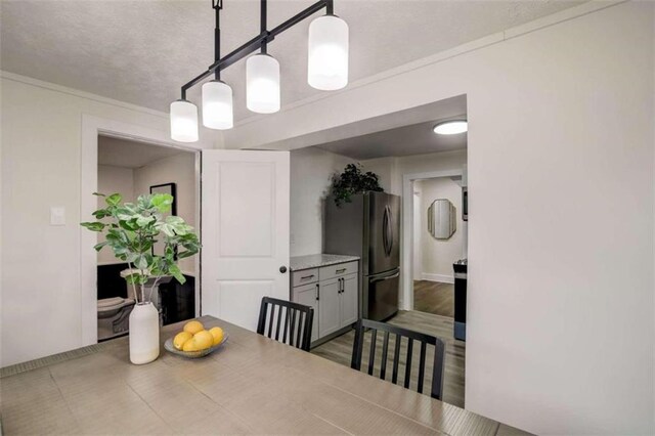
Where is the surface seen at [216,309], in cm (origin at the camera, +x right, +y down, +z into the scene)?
(-100, 82, 279)

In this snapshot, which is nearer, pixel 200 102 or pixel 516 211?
pixel 516 211

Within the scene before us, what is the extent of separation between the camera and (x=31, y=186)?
205cm

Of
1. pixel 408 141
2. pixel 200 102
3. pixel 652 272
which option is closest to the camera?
pixel 652 272

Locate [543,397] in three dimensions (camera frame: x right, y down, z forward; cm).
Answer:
(105, 87, 151)

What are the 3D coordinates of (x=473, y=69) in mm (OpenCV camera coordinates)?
(810, -827, 1721)

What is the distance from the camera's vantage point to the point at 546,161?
1517 millimetres

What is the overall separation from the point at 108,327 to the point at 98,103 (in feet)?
8.71

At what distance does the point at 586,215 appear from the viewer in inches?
56.1

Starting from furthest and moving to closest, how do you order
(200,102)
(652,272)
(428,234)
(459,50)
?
1. (428,234)
2. (200,102)
3. (459,50)
4. (652,272)

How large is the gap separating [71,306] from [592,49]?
3.44m

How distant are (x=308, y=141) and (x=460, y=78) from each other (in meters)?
1.36

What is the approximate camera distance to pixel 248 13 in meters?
1.44

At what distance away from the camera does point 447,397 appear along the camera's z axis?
234cm

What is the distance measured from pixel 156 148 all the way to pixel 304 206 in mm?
1956

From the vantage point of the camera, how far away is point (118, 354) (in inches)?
53.0

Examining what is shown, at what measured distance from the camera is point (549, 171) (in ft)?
4.95

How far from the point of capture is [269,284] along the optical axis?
9.26 feet

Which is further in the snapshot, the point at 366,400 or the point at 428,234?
the point at 428,234

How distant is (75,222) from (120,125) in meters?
0.84

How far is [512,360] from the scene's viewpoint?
1592mm

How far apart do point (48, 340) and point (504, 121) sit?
3.17 meters

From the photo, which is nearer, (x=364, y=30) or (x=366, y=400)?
(x=366, y=400)
